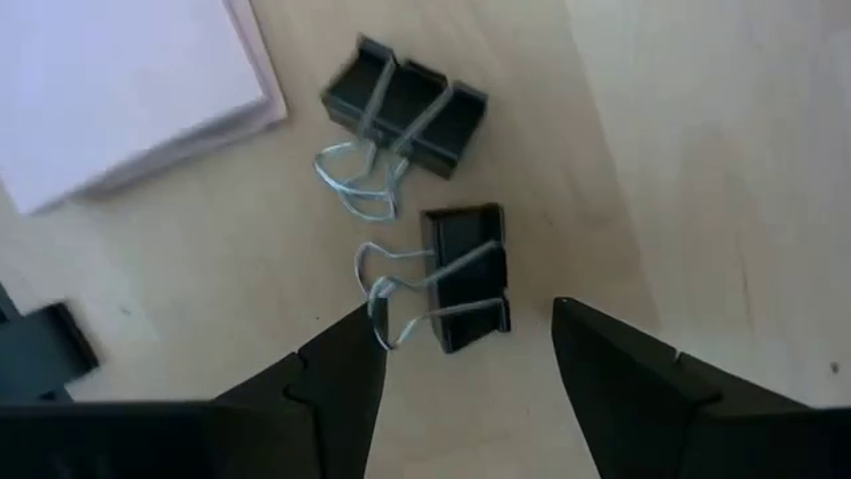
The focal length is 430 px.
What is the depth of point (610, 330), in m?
0.081
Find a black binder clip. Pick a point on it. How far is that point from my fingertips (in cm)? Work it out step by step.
Where the fingertips would meet: at (468, 313), depth ≈ 10.9 cm
Black binder clip: at (412, 113), depth ≈ 9.4 cm
Ahead = object depth - fingertip depth = 9.4 - 10.9 = -1.5 cm
Right of the fingertips ≈ -1.4 cm
Down from the fingertips ≈ -4.6 cm
Total distance = √(ahead² + right² + down²) = √((-1.5)² + (-1.4)² + (-4.6)²) = 5.0 cm
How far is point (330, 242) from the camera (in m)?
0.113
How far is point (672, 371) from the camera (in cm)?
6.4
